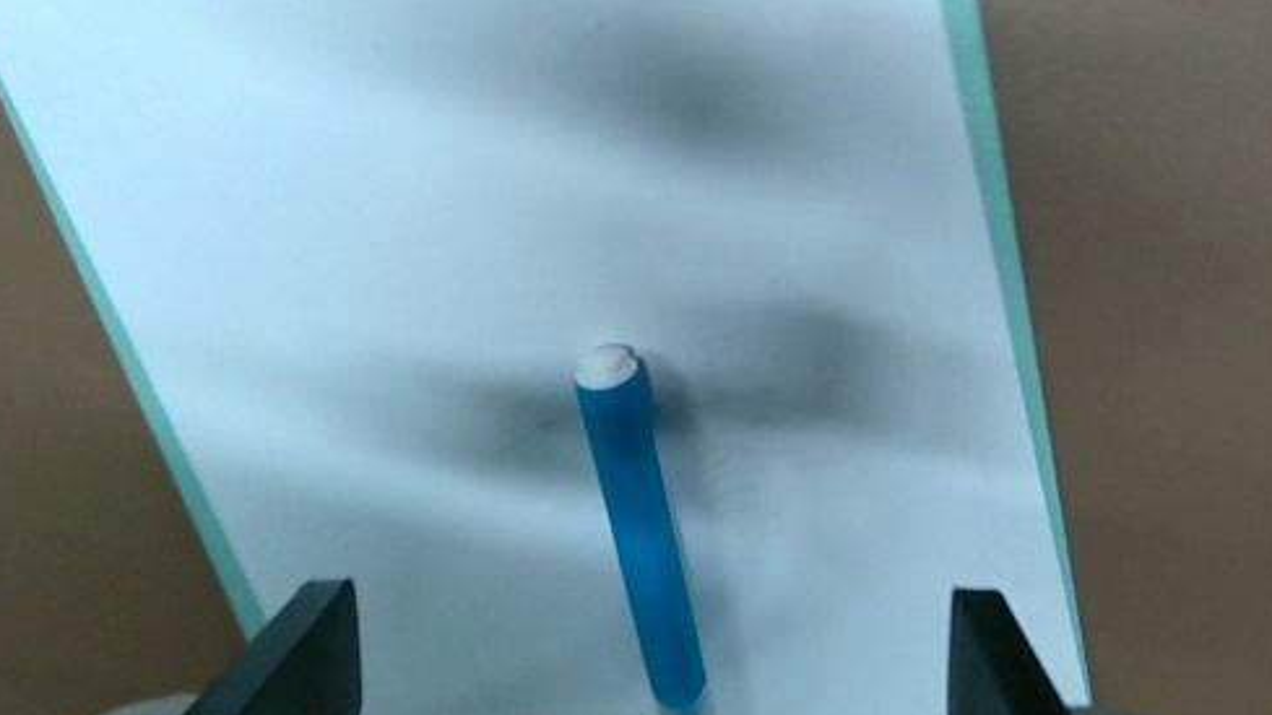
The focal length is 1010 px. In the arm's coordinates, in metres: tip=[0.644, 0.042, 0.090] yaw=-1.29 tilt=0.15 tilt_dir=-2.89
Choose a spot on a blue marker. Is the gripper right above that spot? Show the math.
Blue marker: pixel (615, 399)
Where the gripper would land: (684, 387)
Offset right in the picture ≈ -0.016 m
Offset up in the picture ≈ 0.003 m
Picture right, in the arm's axes = (cos(yaw), sin(yaw)) = (cos(-1.29), sin(-1.29)) = (0.277, -0.961)
Picture up, in the arm's axes = (-sin(yaw), cos(yaw)) = (0.961, 0.277)
Move = offset right · picture right + offset up · picture up = -0.016 · (0.277, -0.961) + 0.003 · (0.961, 0.277) = (-0.002, 0.016) m
New position = tip + move = (0.644, 0.042) + (-0.002, 0.016) = (0.642, 0.058) m
Length of the move = √((-0.002)² + 0.016²) = 0.016 m
Lined up (within 0.02 m)? 0.016 < 0.02, so yes
